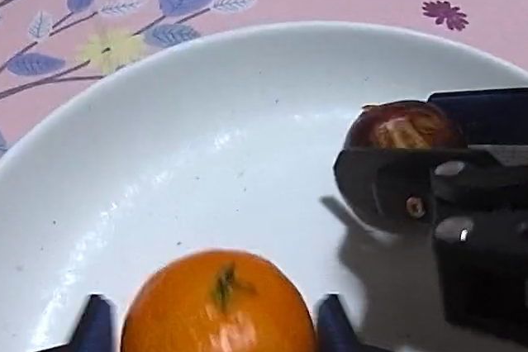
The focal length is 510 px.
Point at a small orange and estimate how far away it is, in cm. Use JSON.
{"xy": [217, 349], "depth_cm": 9.8}
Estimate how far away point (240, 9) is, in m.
0.239
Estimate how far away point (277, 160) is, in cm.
17.3
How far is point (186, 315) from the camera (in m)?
0.103
